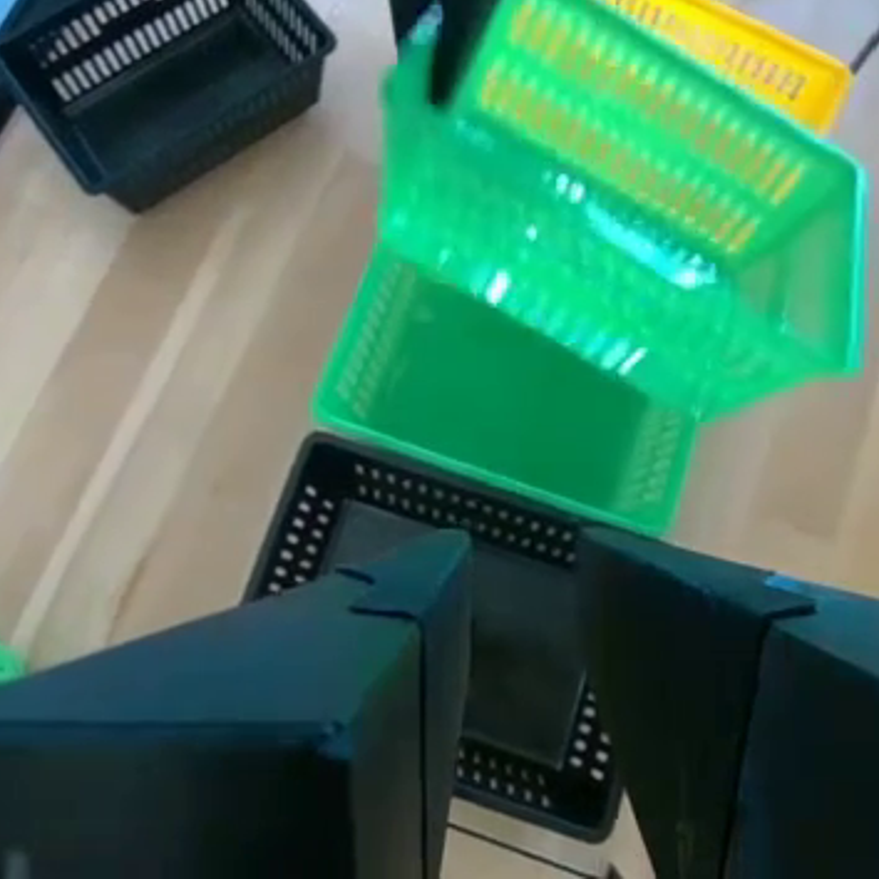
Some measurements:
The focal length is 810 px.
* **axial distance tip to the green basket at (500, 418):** 31.4 cm
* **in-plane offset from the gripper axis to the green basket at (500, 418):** right: 1.9 cm, down: 8.2 cm
